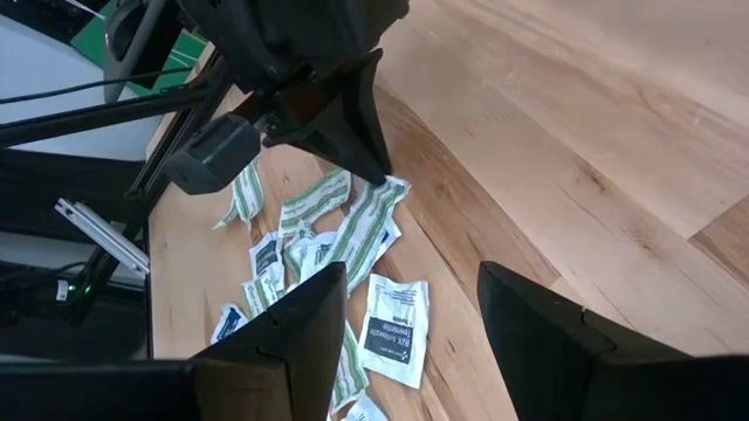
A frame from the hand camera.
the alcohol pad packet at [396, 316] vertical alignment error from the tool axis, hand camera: down 80 mm
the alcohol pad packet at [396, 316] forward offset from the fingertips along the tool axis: 90 mm
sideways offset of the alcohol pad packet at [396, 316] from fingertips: left 2 mm
